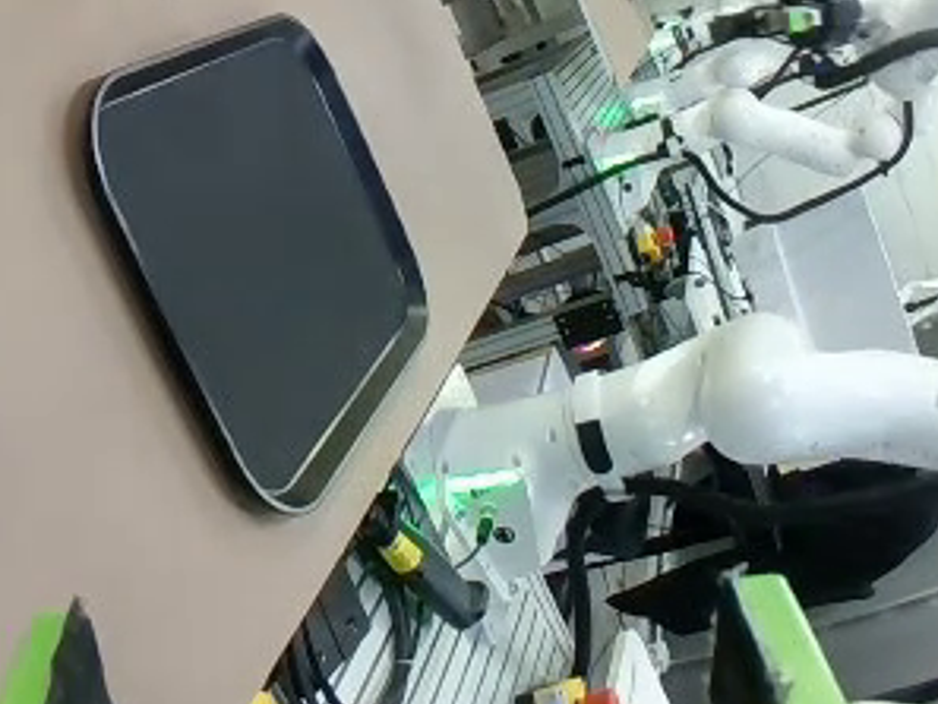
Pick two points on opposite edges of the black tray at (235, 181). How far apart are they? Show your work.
Actual span ≈ 25.8 cm
Edge pixels: (175, 54), (356, 433)
Span in the image = √((356 - 175)² + (433 - 54)²) = 420 px
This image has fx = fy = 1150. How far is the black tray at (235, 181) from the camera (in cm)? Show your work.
Distance = focal length × actual span / span in the image = 1150 × 25.8 / 420 = 70.6 cm
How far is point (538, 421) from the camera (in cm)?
112.8
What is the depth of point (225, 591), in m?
0.540
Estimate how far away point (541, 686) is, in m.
1.200
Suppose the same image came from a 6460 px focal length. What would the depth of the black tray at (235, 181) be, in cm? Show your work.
Distance = focal length × actual span / span in the image = 6460 × 25.8 / 420 = 396.8 cm
